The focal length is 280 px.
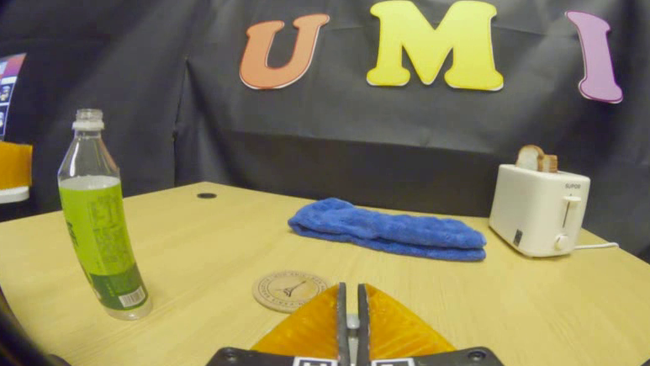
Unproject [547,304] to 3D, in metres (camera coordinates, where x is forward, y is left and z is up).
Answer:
(0.209, -0.265, -0.179)

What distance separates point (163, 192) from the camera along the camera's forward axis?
0.75m

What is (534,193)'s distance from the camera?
13.57 inches

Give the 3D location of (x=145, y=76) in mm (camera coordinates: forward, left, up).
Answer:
(773, 706, 434)

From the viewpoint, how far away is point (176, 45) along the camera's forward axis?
2.764 feet

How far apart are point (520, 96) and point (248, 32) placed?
36.67 inches

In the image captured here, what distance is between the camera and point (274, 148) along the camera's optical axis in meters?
0.79

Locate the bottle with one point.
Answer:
[100,220]

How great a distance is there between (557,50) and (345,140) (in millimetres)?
649

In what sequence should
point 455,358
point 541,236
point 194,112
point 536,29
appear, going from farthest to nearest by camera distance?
point 194,112
point 536,29
point 541,236
point 455,358

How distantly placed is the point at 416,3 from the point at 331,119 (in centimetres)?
47.0

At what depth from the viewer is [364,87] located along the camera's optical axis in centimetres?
66.0

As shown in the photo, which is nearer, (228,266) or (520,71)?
(228,266)

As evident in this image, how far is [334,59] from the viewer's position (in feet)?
2.27

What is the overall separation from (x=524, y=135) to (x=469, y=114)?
0.15 metres

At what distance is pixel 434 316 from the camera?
241 mm

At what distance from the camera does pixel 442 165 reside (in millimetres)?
593

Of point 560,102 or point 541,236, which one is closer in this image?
point 541,236
